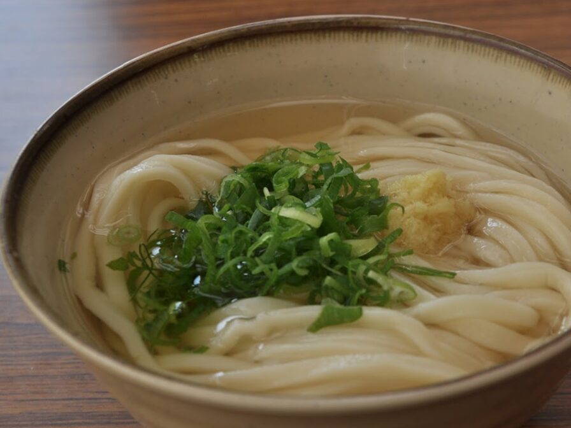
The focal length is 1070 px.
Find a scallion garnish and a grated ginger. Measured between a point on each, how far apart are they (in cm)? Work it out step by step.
Scallion garnish: at (268, 246), depth: about 26.7 cm
Grated ginger: at (429, 212), depth: about 28.6 cm
Difference across the image: about 4.3 cm
Depth difference = 28.6 - 26.7 = 1.9 cm
Total distance = sqrt(difference across the image^2 + depth difference^2) = sqrt(4.3^2 + 1.9^2) = 4.7 cm
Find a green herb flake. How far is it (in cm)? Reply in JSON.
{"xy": [336, 316], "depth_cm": 25.7}
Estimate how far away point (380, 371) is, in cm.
24.3
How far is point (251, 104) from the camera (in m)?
0.34
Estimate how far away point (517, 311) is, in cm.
26.6
